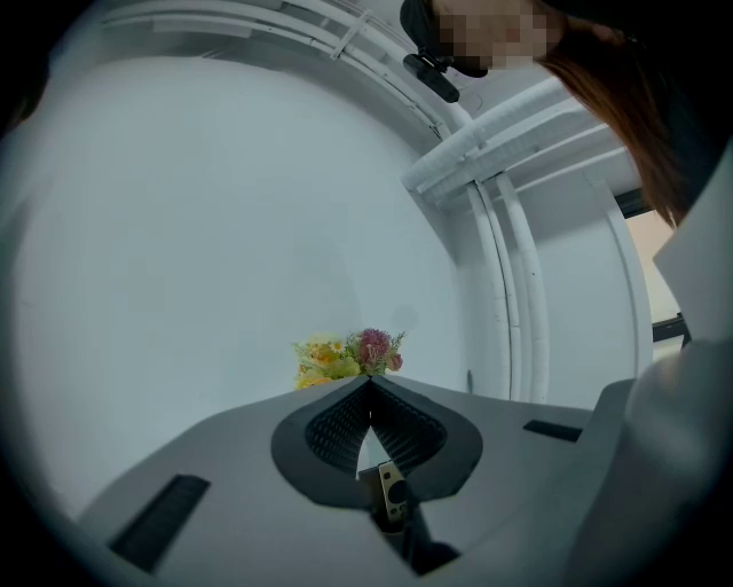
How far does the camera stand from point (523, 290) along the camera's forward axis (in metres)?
0.684

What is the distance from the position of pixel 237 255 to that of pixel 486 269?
126.8 centimetres

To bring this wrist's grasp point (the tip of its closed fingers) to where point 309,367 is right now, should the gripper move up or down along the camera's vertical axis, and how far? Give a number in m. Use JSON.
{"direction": "down", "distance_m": 0.079}

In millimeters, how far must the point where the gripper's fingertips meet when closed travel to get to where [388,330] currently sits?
557

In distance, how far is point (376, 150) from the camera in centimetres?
84.6

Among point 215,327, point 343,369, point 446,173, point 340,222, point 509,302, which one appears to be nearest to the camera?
point 343,369

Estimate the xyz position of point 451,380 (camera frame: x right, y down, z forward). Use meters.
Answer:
(0.480, 0.494, 0.866)

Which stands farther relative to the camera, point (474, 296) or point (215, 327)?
point (474, 296)

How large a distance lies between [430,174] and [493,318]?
940mm

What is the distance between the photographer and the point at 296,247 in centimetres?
49.3

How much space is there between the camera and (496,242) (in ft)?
2.465

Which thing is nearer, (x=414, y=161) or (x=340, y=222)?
(x=340, y=222)

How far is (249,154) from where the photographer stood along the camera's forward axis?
0.428m

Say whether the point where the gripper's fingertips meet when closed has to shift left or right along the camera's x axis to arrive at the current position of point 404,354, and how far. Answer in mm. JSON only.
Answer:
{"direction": "right", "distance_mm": 147}

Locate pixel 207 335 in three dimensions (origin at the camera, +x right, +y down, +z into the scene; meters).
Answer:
(-0.375, 0.099, 0.315)

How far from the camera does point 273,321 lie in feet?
1.377

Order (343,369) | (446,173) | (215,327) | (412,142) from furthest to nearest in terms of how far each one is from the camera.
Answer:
(412,142) → (446,173) → (215,327) → (343,369)

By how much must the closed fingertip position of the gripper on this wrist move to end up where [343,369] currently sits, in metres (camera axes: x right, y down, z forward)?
(-0.050, 0.078, 0.171)

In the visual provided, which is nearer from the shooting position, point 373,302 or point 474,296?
point 373,302

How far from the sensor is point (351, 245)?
0.617 metres

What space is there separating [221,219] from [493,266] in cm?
110.0

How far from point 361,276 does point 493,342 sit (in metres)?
0.914

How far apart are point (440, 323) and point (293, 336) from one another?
0.731m

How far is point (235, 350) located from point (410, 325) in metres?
0.637

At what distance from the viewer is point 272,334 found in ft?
1.352

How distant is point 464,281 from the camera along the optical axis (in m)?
1.093

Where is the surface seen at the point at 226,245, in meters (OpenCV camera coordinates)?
(-0.371, -0.125, 0.373)
